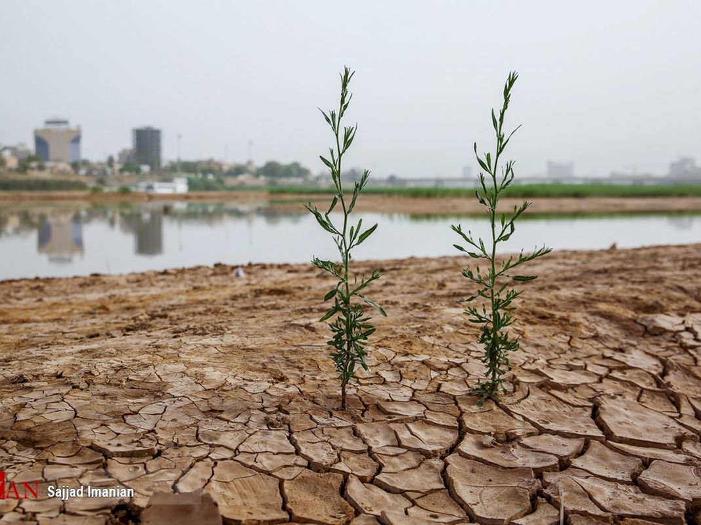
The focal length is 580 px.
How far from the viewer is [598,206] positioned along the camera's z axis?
2956 centimetres

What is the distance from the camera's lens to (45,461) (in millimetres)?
2091

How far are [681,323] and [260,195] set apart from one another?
38190 mm

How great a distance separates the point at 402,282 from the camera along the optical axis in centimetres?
635

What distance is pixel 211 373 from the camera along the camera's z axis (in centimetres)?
296

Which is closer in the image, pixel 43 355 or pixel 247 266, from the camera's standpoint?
pixel 43 355

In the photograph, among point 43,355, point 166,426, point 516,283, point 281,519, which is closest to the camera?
point 281,519

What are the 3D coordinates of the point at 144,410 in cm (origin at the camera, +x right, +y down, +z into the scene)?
(-91, 65, 254)

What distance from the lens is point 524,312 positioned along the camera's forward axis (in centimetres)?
438

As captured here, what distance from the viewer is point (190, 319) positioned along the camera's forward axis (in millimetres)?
4531

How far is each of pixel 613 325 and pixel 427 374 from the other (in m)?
1.92

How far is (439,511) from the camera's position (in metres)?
2.06

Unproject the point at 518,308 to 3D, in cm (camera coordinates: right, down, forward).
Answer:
(130, 35, 451)

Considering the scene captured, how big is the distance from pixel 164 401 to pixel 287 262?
288 inches

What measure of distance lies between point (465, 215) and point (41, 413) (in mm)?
20498

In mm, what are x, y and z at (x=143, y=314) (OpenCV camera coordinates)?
(-1776, 448, 4948)

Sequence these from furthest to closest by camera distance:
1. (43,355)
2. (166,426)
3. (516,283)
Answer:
(516,283), (43,355), (166,426)

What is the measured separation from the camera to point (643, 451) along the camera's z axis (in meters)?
2.62

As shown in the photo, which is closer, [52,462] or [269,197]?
[52,462]

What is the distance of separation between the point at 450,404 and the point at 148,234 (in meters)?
13.1

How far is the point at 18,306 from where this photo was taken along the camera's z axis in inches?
236

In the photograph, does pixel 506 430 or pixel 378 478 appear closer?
pixel 378 478

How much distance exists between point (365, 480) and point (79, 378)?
5.01 ft
